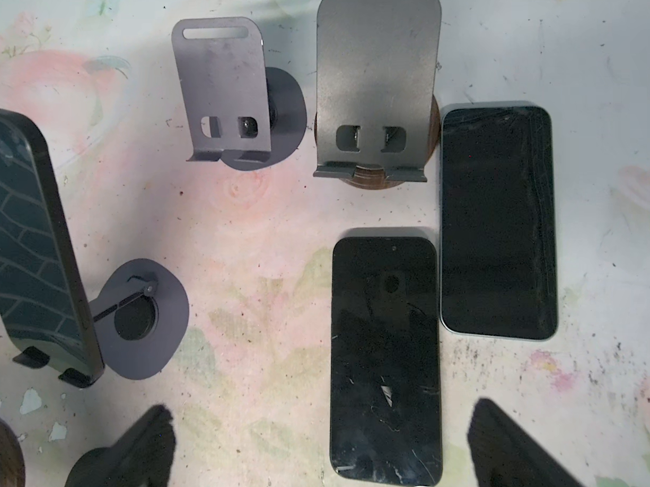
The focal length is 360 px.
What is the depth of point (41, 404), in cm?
29.2
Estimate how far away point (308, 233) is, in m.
0.274
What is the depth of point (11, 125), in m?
0.151
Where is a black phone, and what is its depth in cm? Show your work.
Pixel: (387, 383)
Endpoints: (331, 362), (438, 362)
Size in the image = 438 − 331 = 107 px
Actual size ≈ 7.0 cm
Distance from the camera = focal length × actual size ÷ size in the image = 360 × 7.0 ÷ 107 = 23.6 cm
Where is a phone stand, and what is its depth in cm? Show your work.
Pixel: (379, 23)
Endpoints: (317, 80), (433, 82)
Size in the image = √((433 − 317)² + (82 − 80)²) = 116 px
Actual size ≈ 6.7 cm
Distance from the camera = focal length × actual size ÷ size in the image = 360 × 6.7 ÷ 116 = 20.8 cm
